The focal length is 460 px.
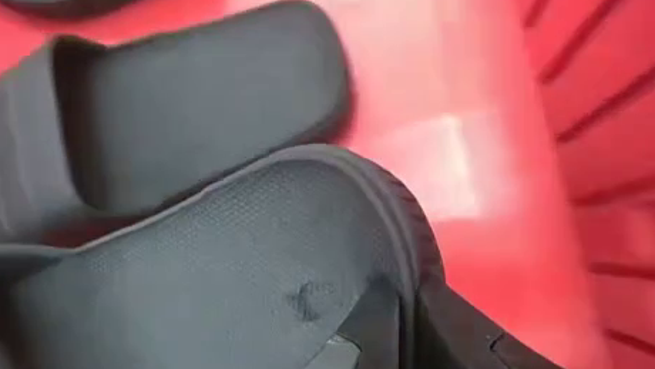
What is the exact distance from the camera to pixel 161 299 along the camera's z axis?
161mm

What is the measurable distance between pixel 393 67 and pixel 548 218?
118 mm

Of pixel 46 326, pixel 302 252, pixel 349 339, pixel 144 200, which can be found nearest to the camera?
pixel 349 339

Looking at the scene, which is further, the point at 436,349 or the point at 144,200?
the point at 144,200

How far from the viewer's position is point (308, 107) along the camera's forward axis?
229mm

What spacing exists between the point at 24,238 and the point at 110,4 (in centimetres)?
13.8

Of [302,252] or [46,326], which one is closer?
[302,252]

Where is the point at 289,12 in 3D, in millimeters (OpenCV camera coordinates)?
(-19, -88, 242)

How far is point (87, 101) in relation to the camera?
0.235m

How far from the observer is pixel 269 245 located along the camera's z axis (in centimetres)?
13.9

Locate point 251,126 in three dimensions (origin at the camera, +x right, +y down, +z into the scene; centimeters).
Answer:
(-3.6, -2.8, 22.9)

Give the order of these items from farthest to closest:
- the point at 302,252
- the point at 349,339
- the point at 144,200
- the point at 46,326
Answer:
the point at 144,200, the point at 46,326, the point at 302,252, the point at 349,339

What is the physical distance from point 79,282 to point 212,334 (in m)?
0.062

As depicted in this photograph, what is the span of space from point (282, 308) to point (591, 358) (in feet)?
0.597

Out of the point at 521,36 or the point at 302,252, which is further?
the point at 521,36

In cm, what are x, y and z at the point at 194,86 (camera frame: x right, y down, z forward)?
(-6.5, -4.8, 23.7)

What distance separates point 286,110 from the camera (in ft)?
0.753

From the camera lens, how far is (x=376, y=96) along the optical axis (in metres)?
0.255

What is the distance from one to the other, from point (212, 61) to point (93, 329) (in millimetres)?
136

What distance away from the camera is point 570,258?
23.3 cm

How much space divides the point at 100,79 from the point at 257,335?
16.5cm

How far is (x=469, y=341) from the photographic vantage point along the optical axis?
0.224ft

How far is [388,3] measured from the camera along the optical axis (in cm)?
26.2
